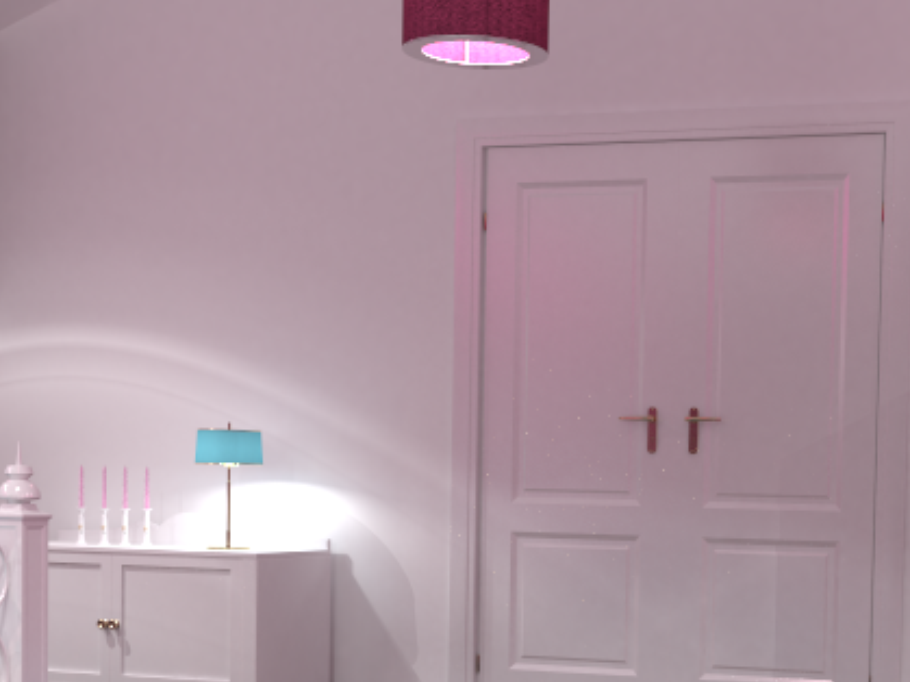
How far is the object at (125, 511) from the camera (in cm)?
684.1
